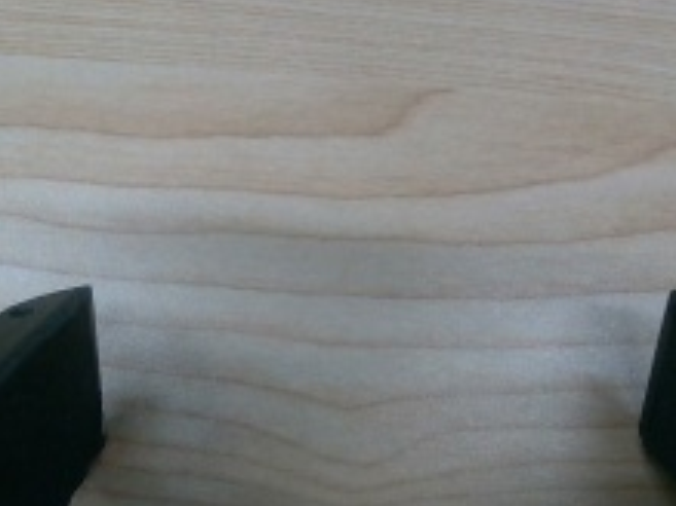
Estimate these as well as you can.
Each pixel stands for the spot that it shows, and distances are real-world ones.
What is the distance between the spot at [359, 41] and the spot at [668, 260], measured point to point? Around 7.3 cm
distance camera the spot at [220, 408] Around 10.1 cm
How far is the spot at [517, 87] from me, looking through this camera? Around 13.7 cm
Could you figure out which of the spot at [668, 260] and the spot at [359, 41] is farther away? The spot at [359, 41]
Give the depth of the spot at [575, 146] relative to the camera. Around 13.0 cm
What's the distance from my viewpoint to the spot at [310, 421]? Around 10.1 cm
